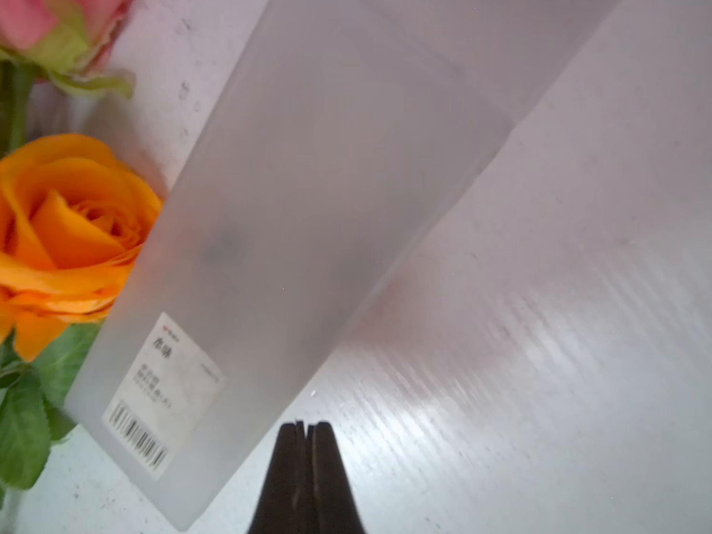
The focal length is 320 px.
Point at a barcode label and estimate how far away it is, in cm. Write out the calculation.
Position in the image: (133, 433)
Opposite edges: (113, 411), (161, 463)
Size in the image = √((161 − 113)² + (463 − 411)²) = 71 px
True size ≈ 2.6 cm
Distance = focal length × true size / size in the image = 320 × 2.6 / 71 = 11.7 cm
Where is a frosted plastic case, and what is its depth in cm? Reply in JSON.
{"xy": [351, 136], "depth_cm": 8.8}
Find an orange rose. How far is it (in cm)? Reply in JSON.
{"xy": [25, 253], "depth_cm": 9.4}
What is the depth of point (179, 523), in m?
0.123
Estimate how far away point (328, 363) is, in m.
0.128
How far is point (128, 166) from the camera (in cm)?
13.7
